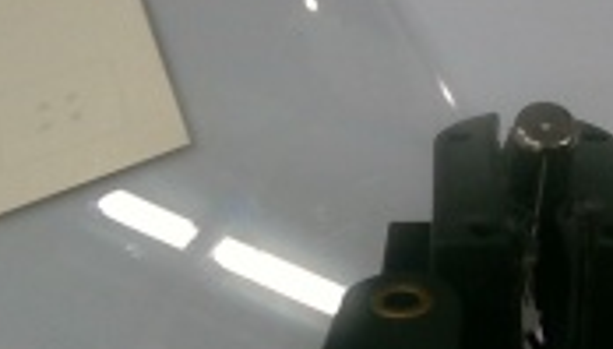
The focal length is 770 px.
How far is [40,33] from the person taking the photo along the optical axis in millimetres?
204

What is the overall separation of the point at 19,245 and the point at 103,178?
2.1cm

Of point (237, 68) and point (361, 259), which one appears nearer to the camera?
point (361, 259)

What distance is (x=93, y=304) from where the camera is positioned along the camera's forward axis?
6.06 inches

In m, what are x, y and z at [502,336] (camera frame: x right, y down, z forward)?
(0.021, 0.017, 0.080)

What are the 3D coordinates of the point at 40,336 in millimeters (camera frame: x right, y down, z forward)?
(-48, 30, 152)

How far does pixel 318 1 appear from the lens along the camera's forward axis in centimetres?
19.5

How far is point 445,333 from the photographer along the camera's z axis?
6.8cm

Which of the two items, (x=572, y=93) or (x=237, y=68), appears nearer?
(x=572, y=93)

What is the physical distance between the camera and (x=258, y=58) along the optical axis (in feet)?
0.612

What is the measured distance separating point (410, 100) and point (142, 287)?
68 mm

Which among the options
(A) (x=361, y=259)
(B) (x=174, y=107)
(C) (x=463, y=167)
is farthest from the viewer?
(B) (x=174, y=107)

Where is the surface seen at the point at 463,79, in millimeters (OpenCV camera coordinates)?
(36, -22, 171)

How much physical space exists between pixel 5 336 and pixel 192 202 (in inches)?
1.62

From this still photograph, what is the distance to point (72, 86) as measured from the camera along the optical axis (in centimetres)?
19.1

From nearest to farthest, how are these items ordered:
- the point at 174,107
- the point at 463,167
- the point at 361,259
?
the point at 463,167
the point at 361,259
the point at 174,107

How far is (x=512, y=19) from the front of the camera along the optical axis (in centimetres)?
18.0

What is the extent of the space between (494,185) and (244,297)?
0.072 metres

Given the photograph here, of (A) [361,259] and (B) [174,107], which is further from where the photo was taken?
(B) [174,107]

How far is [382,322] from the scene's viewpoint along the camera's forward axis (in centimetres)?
7.1

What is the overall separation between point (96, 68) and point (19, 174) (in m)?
0.032

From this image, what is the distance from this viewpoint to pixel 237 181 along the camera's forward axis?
0.166 metres

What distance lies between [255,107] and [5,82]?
62 mm
